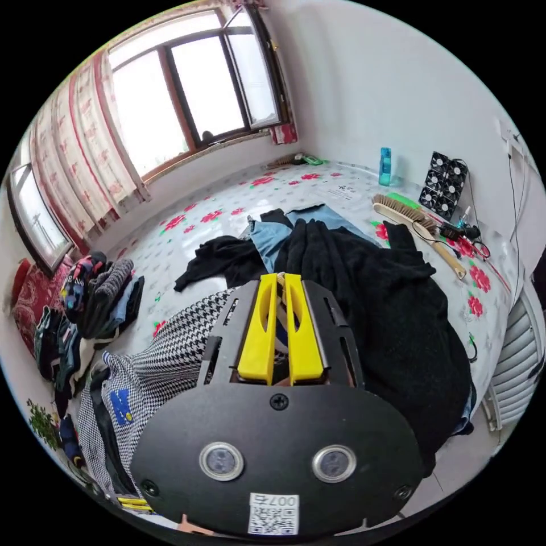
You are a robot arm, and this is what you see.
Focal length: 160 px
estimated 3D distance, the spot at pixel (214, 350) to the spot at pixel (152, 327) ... 575 millimeters
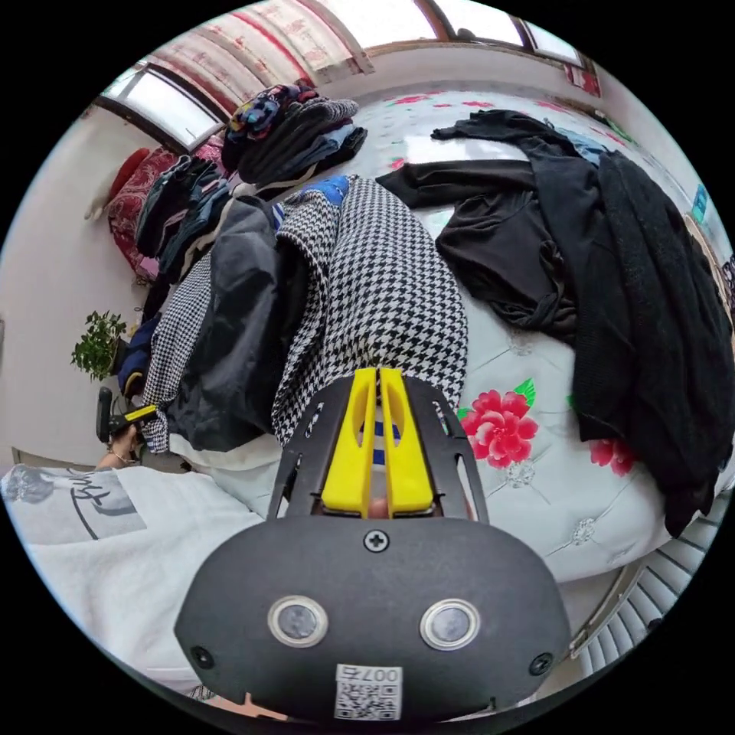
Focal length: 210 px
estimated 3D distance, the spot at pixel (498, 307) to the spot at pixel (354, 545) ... 260 millimeters
